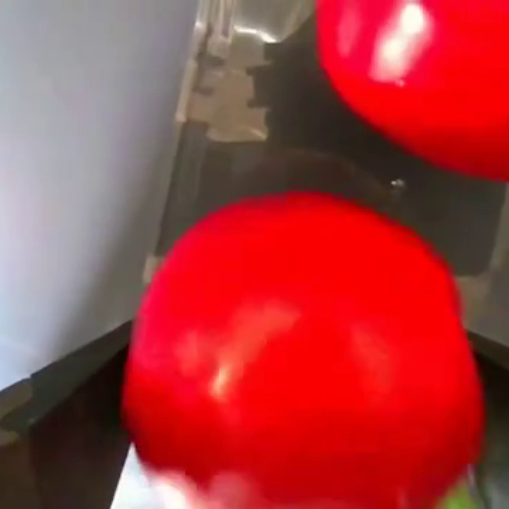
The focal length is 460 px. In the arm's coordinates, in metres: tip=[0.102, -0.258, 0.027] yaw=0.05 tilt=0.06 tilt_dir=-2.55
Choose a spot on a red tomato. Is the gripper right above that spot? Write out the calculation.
Red tomato: pixel (300, 352)
Going straight down, the gripper lands at: (288, 339)
Error right in the picture ~ 0.000 m
Error up in the picture ~ 0.020 m, after correcting for the viewing angle (in raw pixels, the point is below the landing spot)
Picture right, in the arm's axes = (cos(yaw), sin(yaw)) = (cos(0.05), sin(0.05)) = (0.999, 0.050)
Picture up, in the arm's axes = (-sin(yaw), cos(yaw)) = (-0.050, 0.999)
Move = error right * picture right + error up * picture up = 0.000 * (0.999, 0.050) + 0.020 * (-0.050, 0.999) = (-0.001, 0.020) m
Target = tip + move = (0.102, -0.258) + (-0.001, 0.020) = (0.101, -0.238) m
Length of the move = sqrt((-0.001)**2 + 0.020**2) = 0.02002 m
Lined up (within 0.02 m)? 0.02002 >= 0.02, so no
